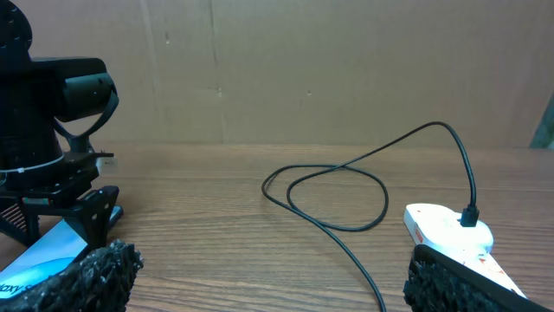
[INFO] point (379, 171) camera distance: 51.1 cm
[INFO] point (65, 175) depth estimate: 31.6 cm
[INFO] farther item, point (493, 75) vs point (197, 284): point (493, 75)
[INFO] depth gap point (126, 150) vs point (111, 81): 28.5 cm
